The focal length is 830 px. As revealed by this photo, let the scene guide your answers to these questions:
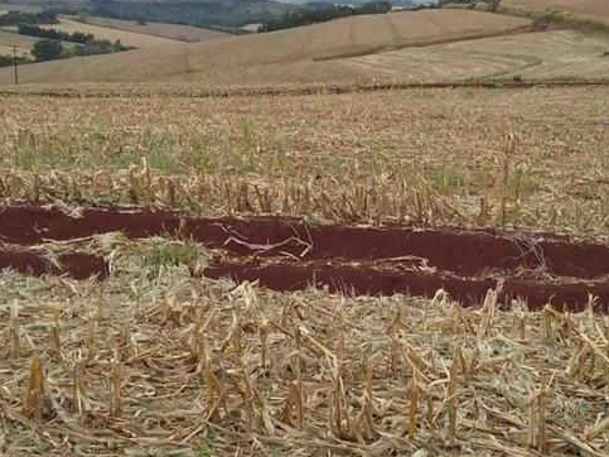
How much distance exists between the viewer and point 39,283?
7517mm

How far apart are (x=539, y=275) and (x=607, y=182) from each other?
668cm

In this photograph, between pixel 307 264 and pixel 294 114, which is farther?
pixel 294 114

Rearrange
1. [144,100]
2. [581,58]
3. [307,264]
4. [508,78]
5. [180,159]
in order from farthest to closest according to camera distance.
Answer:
[581,58] > [508,78] > [144,100] > [180,159] > [307,264]

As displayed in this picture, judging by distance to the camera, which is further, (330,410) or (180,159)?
(180,159)

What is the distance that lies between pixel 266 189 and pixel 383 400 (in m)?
6.20

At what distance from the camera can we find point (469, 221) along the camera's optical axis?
10202mm

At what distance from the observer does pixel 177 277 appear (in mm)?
7732

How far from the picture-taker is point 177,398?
5404 mm

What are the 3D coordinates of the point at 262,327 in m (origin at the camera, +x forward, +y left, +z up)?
(5.81, 0.29, -0.68)

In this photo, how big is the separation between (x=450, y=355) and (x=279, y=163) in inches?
384

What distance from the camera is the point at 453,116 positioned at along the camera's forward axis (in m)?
25.6

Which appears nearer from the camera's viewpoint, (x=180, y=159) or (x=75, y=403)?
(x=75, y=403)

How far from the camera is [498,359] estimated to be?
5.65 meters

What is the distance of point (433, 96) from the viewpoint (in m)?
32.5

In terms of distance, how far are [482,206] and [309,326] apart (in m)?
4.62

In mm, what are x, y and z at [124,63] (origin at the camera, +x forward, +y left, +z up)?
(54998, 11791, 10786)

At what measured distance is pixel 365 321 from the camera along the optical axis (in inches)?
259

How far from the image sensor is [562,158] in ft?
59.8

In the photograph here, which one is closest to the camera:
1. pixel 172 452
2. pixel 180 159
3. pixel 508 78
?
pixel 172 452

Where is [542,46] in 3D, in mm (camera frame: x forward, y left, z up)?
(53237, -15410, 11782)

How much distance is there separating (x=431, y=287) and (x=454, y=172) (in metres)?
7.96

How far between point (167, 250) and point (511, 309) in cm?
342
